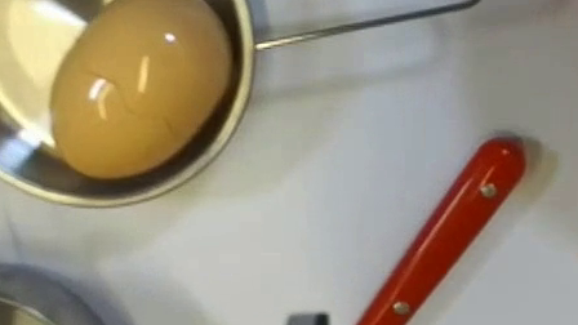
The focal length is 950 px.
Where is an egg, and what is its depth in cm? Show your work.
Pixel: (143, 72)
Opposite edges: (74, 169), (202, 0)
Size in the image = √((202 − 74)² + (169 − 0)²) = 212 px
Real size ≈ 6.3 cm
Distance from the camera = focal length × real size ÷ size in the image = 950 × 6.3 ÷ 212 = 28.2 cm
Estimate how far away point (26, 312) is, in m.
0.30
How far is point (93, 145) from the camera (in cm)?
27.6
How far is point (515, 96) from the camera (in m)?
0.31
